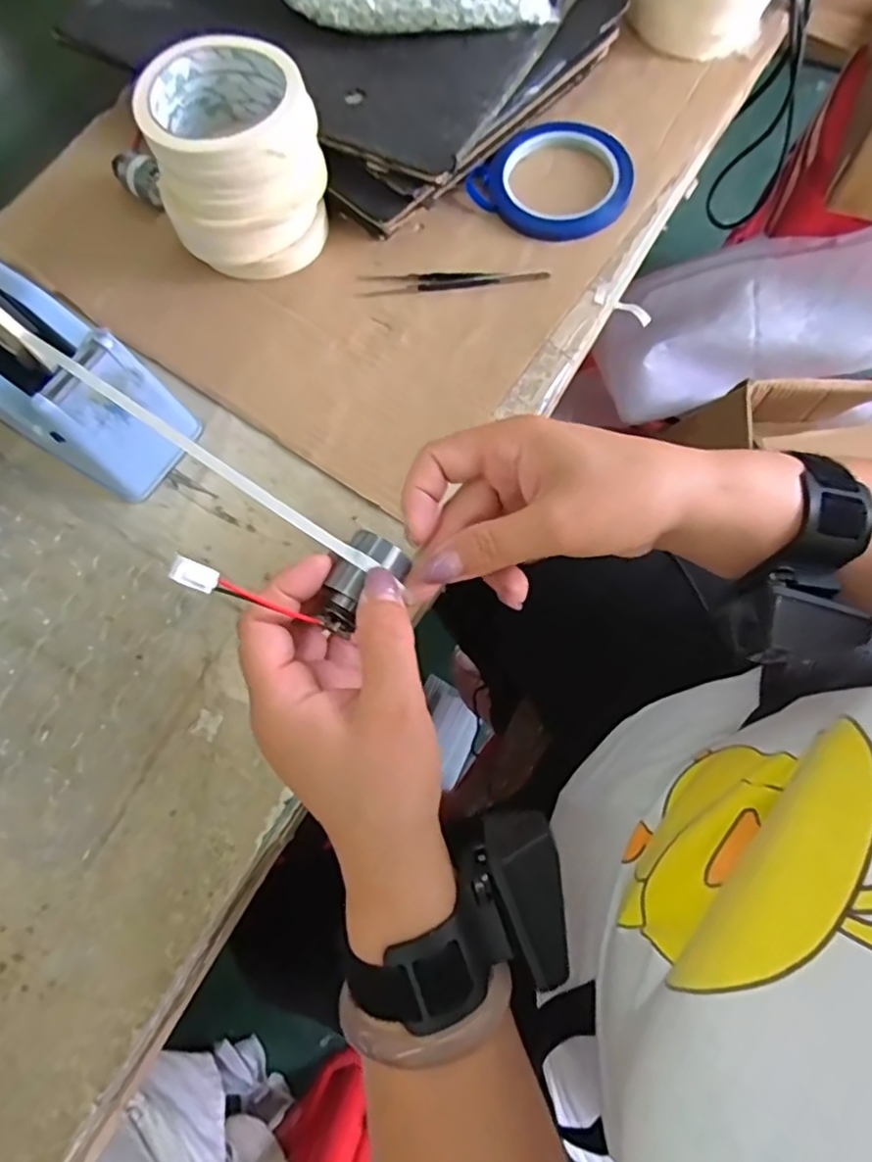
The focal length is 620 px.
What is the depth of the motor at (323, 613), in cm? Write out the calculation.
Opposite edges: (175, 582), (402, 551)
Real span across the view ≈ 8.8 cm
Apparent span = √((402 − 175)² + (582 − 551)²) = 229 px
Depth = focal length × real span ÷ apparent span = 620 × 8.8 ÷ 229 = 23.8 cm
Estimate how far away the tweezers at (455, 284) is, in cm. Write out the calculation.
Opposite edges: (364, 292), (546, 279)
Real span across the view ≈ 12.8 cm
Apparent span = √((546 − 364)² + (292 − 279)²) = 182 px
Depth = focal length × real span ÷ apparent span = 620 × 12.8 ÷ 182 = 43.6 cm
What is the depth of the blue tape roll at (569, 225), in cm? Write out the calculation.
Opposite edges: (464, 183), (634, 183)
Real span across the view ≈ 12.3 cm
Apparent span = 634 − 464 = 170 px
Depth = focal length × real span ÷ apparent span = 620 × 12.3 ÷ 170 = 44.9 cm
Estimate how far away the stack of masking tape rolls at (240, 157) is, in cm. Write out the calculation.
Opposite edges: (228, 34), (228, 276)
Real span across the view ≈ 16.0 cm
Apparent span = 276 − 34 = 242 px
Depth = focal length × real span ÷ apparent span = 620 × 16.0 ÷ 242 = 41.0 cm
